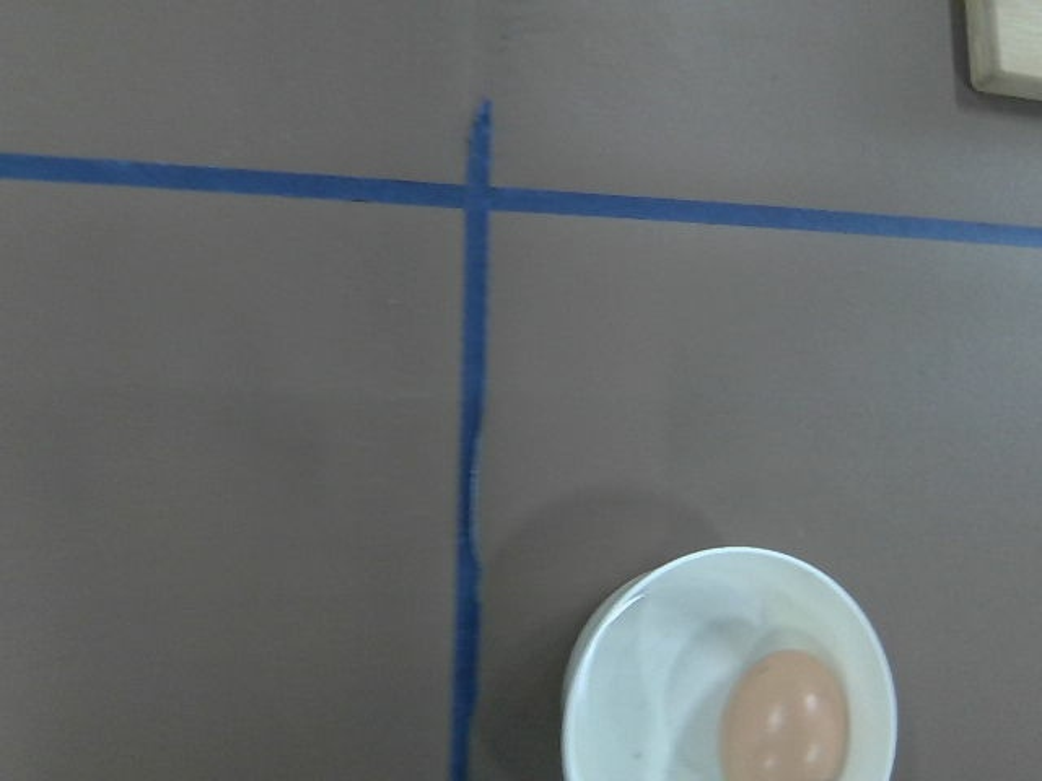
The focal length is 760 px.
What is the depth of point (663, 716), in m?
0.292
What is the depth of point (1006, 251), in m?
0.356
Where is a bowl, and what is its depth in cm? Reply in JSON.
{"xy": [660, 654], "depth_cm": 29.4}
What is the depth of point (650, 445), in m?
0.311
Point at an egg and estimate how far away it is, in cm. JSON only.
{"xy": [787, 723], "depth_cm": 28.8}
